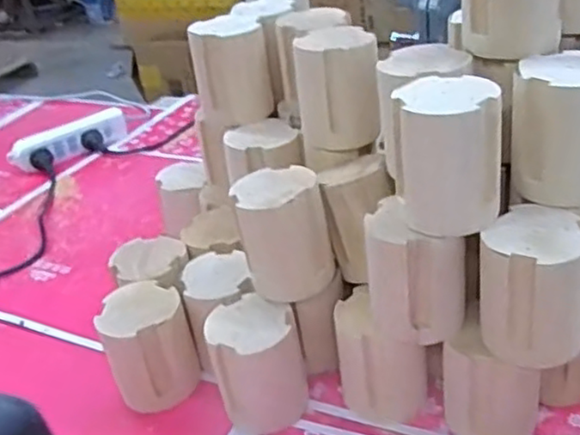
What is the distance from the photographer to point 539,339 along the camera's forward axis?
48.3 centimetres

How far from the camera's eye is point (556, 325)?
0.48 metres

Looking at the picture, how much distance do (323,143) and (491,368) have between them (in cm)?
26.3

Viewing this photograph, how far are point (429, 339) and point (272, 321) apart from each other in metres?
0.14

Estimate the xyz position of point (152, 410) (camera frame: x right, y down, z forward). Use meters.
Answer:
(-0.129, 0.182, 0.637)

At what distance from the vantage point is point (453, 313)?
53.2cm

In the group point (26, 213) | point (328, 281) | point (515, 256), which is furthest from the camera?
point (26, 213)

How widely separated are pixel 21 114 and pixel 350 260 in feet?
3.31

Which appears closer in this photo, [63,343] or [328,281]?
[328,281]

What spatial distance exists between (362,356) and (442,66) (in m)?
0.25

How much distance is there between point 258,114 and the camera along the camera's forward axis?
72.1 centimetres

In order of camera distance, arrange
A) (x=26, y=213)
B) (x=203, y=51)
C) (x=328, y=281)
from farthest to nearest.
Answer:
(x=26, y=213), (x=203, y=51), (x=328, y=281)

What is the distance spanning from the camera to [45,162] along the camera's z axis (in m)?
1.12

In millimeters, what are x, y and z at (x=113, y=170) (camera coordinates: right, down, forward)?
(-286, -77, 1090)

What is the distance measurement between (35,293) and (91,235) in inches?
4.90

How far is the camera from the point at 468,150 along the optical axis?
17.80 inches

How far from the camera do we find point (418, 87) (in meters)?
0.48

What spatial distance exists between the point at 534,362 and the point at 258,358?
22.4 centimetres

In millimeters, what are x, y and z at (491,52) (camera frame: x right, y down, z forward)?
(163, -133, 520)

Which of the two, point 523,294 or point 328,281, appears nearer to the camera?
point 523,294

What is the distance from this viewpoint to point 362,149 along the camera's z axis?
651 mm

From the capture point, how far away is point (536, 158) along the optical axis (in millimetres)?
494
